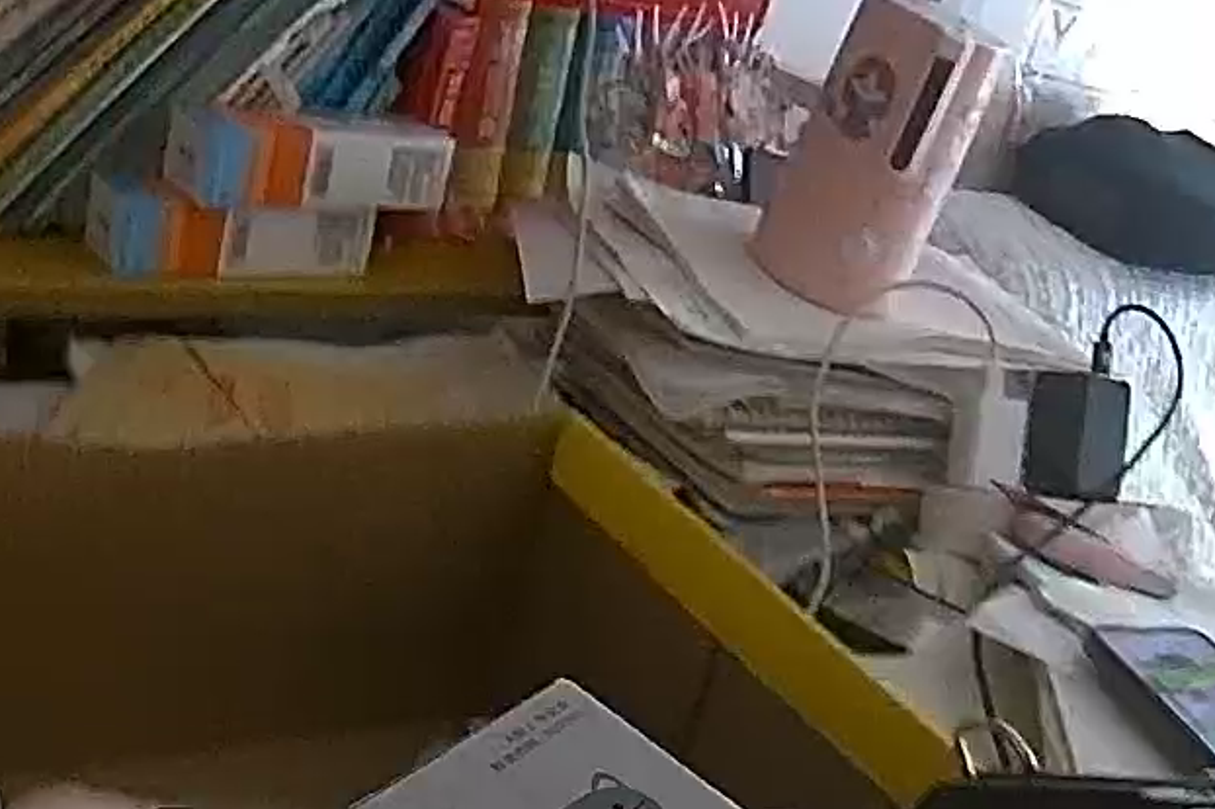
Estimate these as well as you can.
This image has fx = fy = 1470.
If this photo were rotated a quarter turn anticlockwise, which part would the pink cup end up in, bottom or top?
Answer: top
Which side edge of the frame is the pink cup closest to: left or right?
Answer: right
